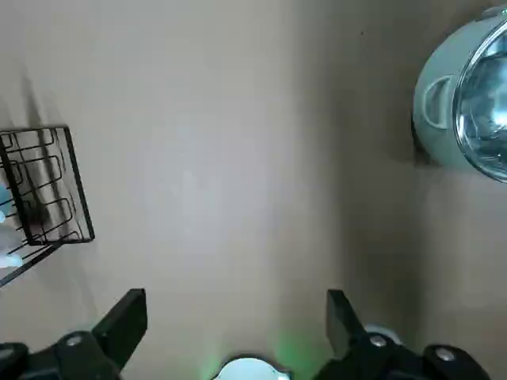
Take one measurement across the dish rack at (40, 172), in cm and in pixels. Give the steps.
True size ≈ 25.1 cm
Edge pixels: (47, 126), (47, 256)
Size in pixels = 256 − 126 = 130 px
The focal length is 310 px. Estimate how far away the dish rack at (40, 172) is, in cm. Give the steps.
Distance = focal length × true size ÷ size in pixels = 310 × 25.1 ÷ 130 = 59.9 cm
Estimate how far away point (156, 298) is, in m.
0.66
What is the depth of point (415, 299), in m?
0.64
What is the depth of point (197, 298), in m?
0.65
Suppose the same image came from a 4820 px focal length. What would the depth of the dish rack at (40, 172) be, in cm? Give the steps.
Distance = focal length × true size ÷ size in pixels = 4820 × 25.1 ÷ 130 = 930.6 cm
